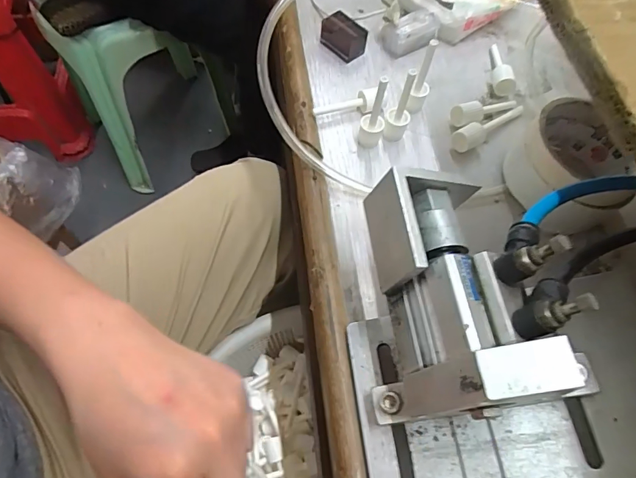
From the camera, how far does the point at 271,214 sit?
1.313ft

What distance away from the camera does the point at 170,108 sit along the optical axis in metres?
1.345

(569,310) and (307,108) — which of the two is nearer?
(569,310)

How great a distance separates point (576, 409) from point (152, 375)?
21.3cm

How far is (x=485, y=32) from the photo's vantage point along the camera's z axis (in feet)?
1.429

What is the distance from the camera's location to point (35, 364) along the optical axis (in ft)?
1.154

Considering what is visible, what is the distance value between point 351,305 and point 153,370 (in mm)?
135

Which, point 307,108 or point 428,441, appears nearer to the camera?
point 428,441

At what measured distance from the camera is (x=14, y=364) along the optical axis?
13.57 inches

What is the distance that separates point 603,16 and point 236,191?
0.946 feet

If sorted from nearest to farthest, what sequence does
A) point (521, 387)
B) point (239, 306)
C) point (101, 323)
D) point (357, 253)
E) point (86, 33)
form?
point (521, 387), point (101, 323), point (357, 253), point (239, 306), point (86, 33)

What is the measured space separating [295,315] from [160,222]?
0.169m

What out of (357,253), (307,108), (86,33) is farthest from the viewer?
(86,33)

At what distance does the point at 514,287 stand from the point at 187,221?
293 millimetres

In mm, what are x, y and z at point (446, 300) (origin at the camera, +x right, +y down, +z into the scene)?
(61, 29, 206)

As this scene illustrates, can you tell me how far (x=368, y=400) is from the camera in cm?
25.2

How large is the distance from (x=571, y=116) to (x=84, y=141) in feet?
3.938

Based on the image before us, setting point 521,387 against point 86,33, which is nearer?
point 521,387

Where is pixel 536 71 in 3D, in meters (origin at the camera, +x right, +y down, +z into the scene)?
(0.201, -0.154, 0.407)

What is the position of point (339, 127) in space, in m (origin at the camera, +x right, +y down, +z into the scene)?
(0.019, -0.097, 0.380)

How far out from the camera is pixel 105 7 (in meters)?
0.792

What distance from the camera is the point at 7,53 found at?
0.959 metres

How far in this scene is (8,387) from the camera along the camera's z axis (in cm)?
33.1
